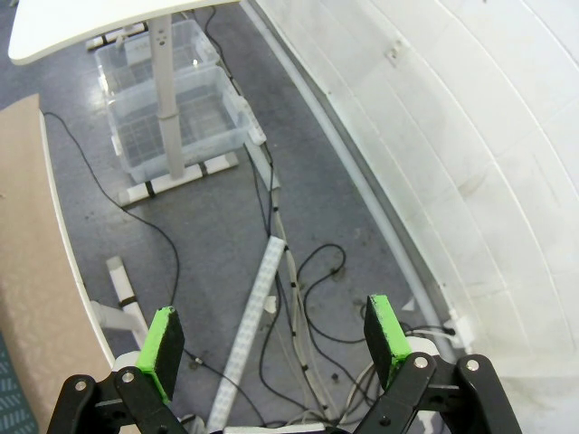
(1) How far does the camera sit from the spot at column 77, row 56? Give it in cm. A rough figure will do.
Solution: 136 centimetres.
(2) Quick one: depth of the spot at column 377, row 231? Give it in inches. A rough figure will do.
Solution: 54 inches.
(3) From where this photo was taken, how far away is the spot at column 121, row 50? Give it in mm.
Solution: 1296 millimetres.
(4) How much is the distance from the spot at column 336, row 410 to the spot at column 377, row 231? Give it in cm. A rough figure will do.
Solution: 76 centimetres.
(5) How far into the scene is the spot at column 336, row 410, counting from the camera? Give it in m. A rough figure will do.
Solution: 1.11 metres.
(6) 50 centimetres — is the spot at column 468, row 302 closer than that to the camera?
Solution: No.
